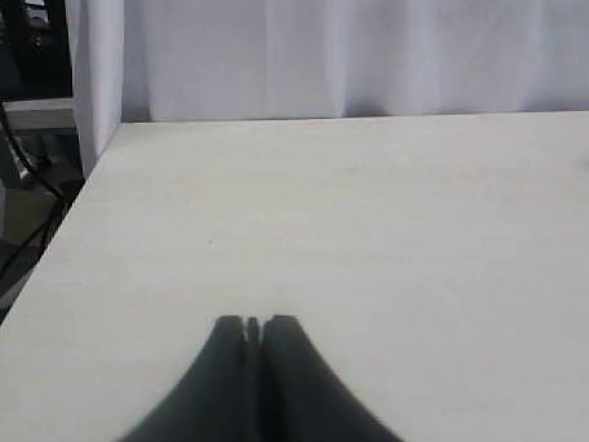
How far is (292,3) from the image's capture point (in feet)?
1.992

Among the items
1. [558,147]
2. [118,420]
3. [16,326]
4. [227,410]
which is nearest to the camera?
[227,410]

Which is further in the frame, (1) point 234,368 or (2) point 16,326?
(2) point 16,326

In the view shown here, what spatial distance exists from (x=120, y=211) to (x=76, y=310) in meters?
0.127

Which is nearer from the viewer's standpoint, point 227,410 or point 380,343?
point 227,410

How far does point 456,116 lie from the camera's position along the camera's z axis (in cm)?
67.4

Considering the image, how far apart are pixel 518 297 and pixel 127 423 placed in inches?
10.25

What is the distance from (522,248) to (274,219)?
189 millimetres

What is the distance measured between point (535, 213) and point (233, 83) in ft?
1.055

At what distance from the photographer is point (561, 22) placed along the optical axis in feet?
2.088

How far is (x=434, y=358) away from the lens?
1.258 ft

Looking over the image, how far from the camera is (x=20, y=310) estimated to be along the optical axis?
0.430 meters

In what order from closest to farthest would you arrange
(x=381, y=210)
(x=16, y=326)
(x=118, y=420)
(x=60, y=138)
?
(x=118, y=420) → (x=16, y=326) → (x=381, y=210) → (x=60, y=138)

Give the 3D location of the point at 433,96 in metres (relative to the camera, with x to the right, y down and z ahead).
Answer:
(0.144, -0.130, 0.671)

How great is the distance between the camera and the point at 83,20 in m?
0.600

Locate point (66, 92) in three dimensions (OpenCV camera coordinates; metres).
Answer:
(-0.275, -0.155, 0.758)

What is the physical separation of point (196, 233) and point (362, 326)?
0.539 feet

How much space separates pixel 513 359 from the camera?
382 mm

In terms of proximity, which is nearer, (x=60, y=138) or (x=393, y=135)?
(x=393, y=135)

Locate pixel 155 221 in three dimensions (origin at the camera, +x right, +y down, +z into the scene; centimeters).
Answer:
(-11.5, 0.1, 52.0)

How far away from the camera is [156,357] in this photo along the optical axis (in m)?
0.389

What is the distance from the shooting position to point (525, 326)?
1.334 ft

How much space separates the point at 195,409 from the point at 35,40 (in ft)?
2.530
